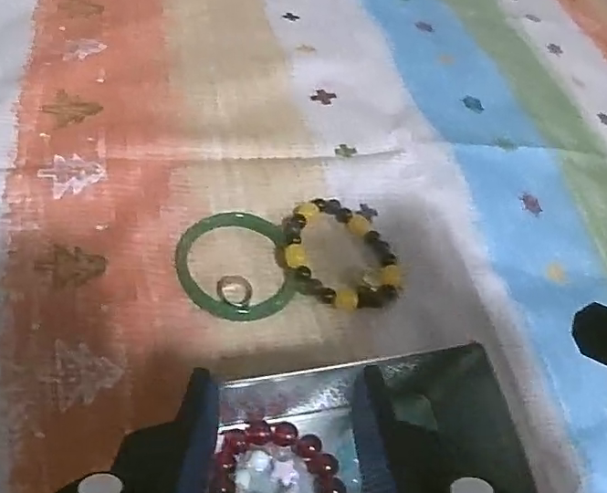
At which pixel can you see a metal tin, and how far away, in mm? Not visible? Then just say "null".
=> (435,378), 275 millimeters
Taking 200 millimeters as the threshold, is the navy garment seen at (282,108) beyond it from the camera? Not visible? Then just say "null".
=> null
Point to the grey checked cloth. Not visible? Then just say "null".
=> null
